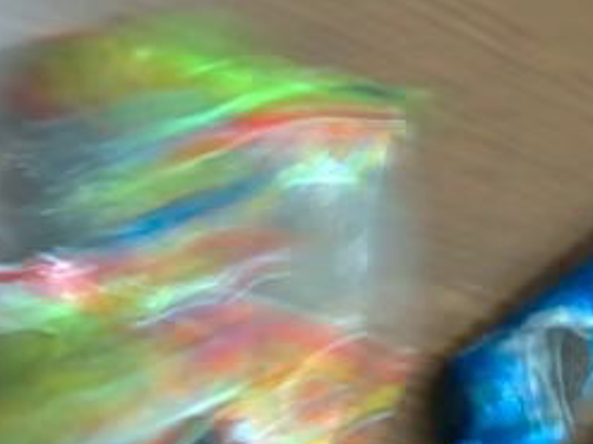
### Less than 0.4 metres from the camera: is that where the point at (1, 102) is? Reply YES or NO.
YES

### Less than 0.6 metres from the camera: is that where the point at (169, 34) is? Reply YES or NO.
YES

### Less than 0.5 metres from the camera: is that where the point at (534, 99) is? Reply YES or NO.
YES

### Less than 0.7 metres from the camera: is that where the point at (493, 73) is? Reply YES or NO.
YES

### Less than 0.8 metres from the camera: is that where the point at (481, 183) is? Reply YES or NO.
YES

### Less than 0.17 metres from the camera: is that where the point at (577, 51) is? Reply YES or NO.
NO

